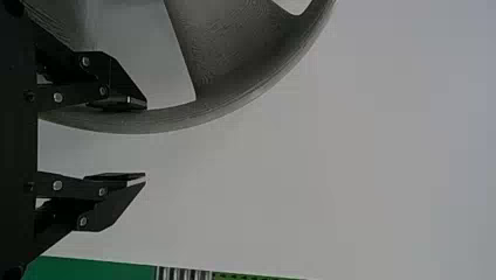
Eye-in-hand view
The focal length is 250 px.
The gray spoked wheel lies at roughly 16 centimetres from the camera.
